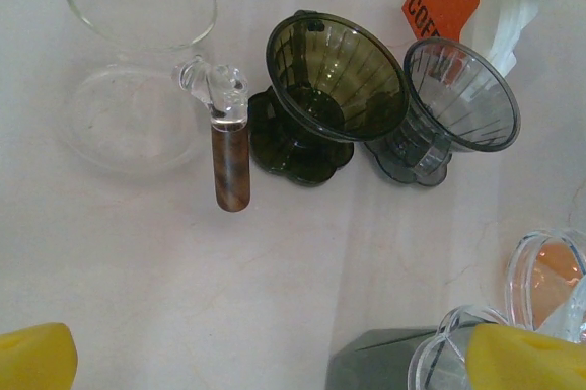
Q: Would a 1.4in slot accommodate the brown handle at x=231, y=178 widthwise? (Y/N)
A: Y.
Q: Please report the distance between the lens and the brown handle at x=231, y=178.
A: 9.3in.
